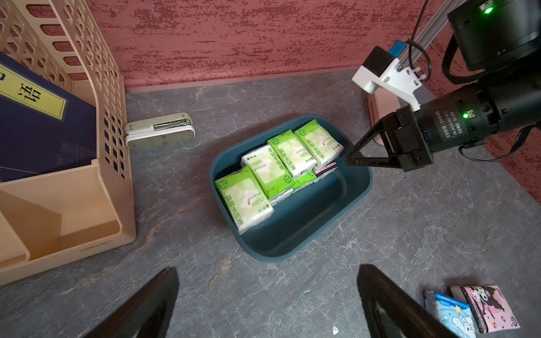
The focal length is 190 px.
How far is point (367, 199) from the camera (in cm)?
36.6
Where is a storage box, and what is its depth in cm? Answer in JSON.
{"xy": [66, 211], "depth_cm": 24.7}
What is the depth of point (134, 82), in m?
0.403
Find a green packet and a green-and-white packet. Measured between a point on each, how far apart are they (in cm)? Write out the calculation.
Green packet: pixel (246, 203), depth ≈ 25.1 cm
Green-and-white packet: pixel (297, 160), depth ≈ 30.3 cm
Difference in the image plane ≈ 9.3 cm
Depth difference = 30.3 − 25.1 = 5.2 cm
Total distance = √(difference in the image plane² + depth difference²) = √(9.3² + 5.2²) = 10.7 cm
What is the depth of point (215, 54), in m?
0.423
